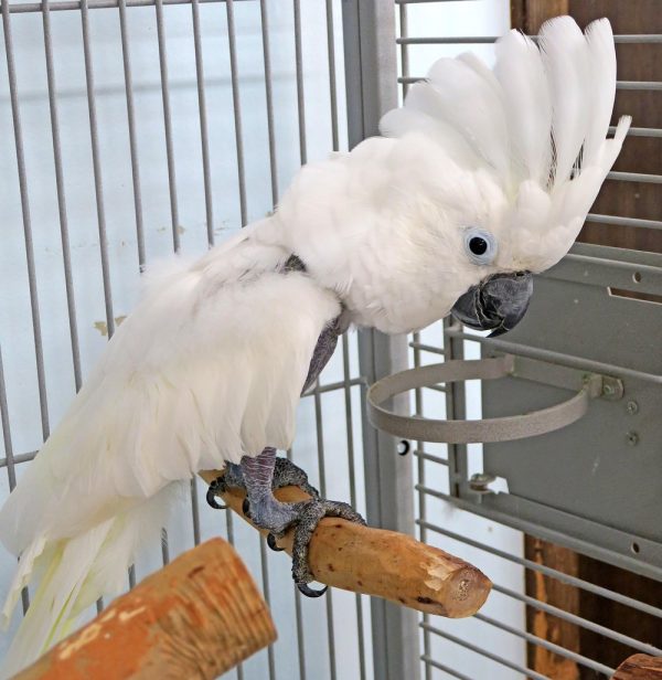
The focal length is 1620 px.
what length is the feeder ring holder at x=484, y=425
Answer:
around 140 mm
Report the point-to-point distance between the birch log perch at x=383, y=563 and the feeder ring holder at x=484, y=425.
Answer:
around 132 mm
